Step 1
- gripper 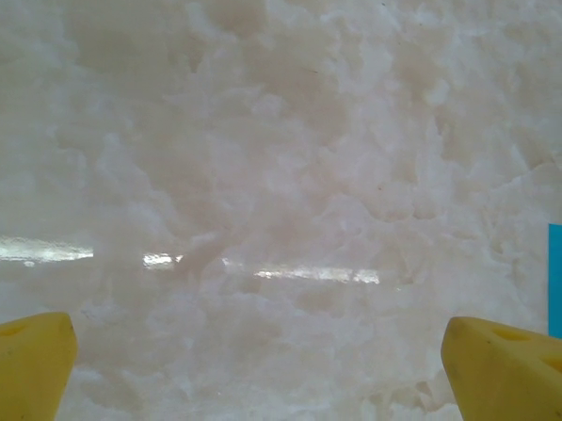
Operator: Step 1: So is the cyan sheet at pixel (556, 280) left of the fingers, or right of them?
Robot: To center on the cyan sheet at pixel (556, 280), the arm must translate right.
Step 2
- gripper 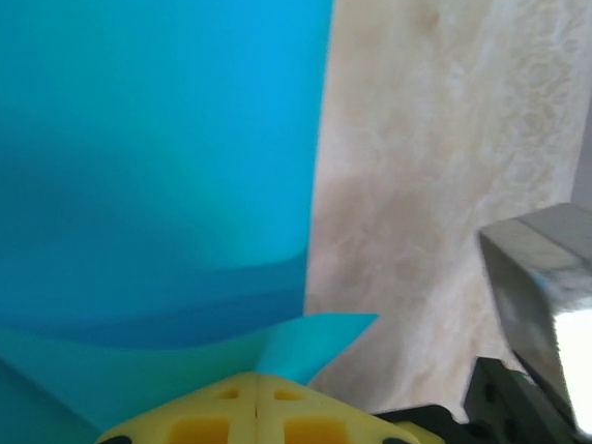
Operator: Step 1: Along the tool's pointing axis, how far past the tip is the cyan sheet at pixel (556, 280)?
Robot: The approach-axis offset between the TCP and the cyan sheet at pixel (556, 280) is 168 millimetres.
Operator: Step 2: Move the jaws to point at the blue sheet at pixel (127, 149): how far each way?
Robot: The gripper is lined up with the blue sheet at pixel (127, 149) once it moves 25 millimetres left and 54 millimetres up.
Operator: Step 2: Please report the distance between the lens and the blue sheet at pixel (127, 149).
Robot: Seen from the camera, the blue sheet at pixel (127, 149) lies at a depth of 78 millimetres.
